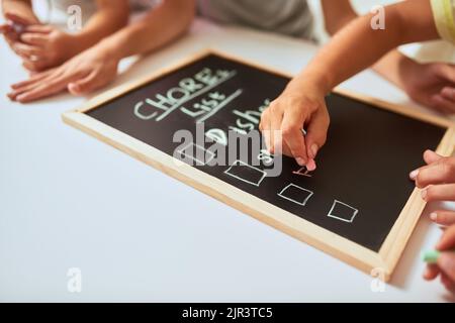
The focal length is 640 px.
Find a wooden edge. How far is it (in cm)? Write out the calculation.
Position in the image: (232, 196)
Edges: (65, 114), (380, 265)
Span in pixels = √((380 - 65)² + (265 - 114)²) = 349 px
Physical span ≈ 38.0 cm
Distance from the camera = focal length · physical span / span in pixels = 640 · 38.0 / 349 = 69.7 cm
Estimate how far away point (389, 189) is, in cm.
70.8
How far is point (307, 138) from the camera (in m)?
0.738
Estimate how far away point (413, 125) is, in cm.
80.9
